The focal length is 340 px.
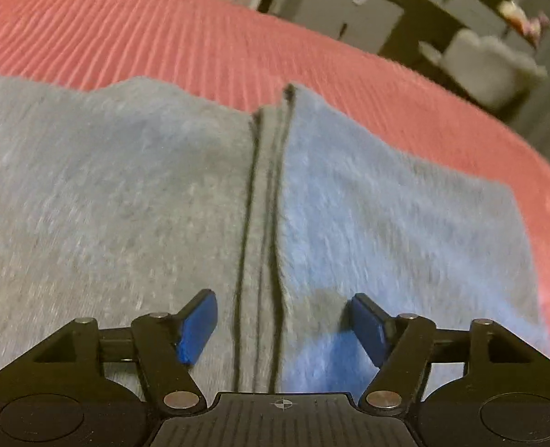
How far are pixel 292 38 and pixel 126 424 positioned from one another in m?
0.474

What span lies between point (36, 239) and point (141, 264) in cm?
4.8

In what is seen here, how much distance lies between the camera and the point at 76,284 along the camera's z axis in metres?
0.118

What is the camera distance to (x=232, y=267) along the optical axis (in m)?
0.147

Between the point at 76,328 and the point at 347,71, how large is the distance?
16.97 inches

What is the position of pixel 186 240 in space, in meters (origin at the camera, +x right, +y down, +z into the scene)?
(-0.038, 0.007, 0.148)

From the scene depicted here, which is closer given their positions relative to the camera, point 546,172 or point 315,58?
point 315,58

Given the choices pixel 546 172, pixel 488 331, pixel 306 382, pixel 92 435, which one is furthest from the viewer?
pixel 546 172

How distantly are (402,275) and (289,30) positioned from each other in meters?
0.404

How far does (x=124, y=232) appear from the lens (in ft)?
0.453

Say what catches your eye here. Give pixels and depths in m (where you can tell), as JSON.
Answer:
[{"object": "coral-red ribbed bedspread", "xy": [143, 29], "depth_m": 0.313}, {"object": "grey-blue knit pants", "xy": [107, 208]}]

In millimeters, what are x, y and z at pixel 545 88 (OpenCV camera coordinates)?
(1237, -620, 1154)

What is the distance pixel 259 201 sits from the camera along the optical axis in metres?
0.166

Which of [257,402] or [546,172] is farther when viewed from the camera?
[546,172]

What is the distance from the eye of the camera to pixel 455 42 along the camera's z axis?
44.17 inches

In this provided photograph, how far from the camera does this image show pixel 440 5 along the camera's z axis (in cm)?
110.7

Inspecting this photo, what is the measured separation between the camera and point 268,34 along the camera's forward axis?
404 millimetres

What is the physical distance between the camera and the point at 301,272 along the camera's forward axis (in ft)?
0.489
